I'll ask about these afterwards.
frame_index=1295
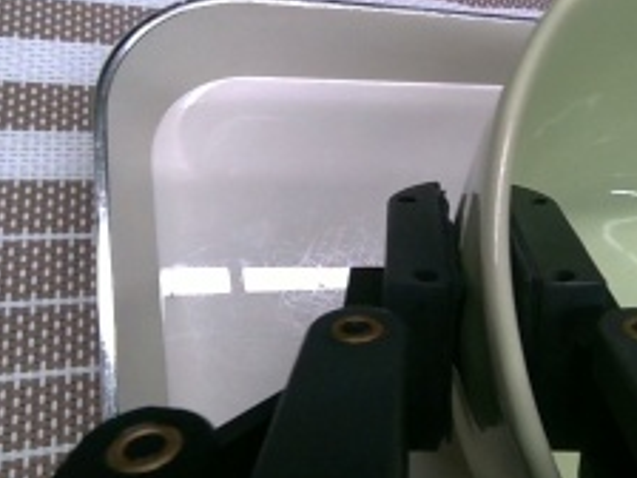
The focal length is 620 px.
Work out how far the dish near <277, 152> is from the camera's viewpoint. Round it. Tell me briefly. Close to 14 cm.
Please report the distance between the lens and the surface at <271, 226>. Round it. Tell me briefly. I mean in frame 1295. Somewhere near 13 cm.
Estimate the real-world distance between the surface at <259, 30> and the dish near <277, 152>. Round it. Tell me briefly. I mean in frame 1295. Roughly 3 cm in a straight line.
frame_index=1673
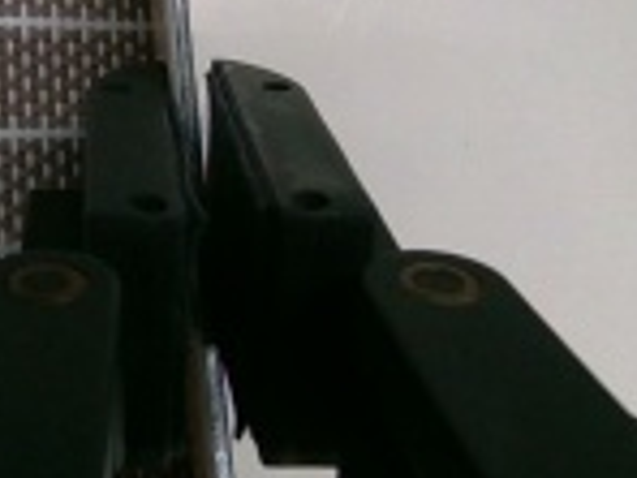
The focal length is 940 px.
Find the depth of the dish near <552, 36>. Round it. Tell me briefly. Somewhere near 15 cm.
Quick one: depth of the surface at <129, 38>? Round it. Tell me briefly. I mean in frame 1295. 12 cm from the camera.
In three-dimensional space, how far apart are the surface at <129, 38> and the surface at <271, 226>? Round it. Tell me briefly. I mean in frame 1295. Around 4 cm, point to point.
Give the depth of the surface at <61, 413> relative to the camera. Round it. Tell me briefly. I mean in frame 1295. Roughly 11 cm.
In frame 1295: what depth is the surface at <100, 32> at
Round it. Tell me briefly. Maybe 14 cm.
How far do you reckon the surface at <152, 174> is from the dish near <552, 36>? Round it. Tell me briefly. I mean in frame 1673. Roughly 9 cm in a straight line.
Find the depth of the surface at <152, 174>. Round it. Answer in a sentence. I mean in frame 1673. That's 8 cm.
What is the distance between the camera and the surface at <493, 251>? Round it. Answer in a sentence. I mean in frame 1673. The depth is 14 cm.
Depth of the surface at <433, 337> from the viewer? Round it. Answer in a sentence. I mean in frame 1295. The camera is 7 cm from the surface at <433, 337>.
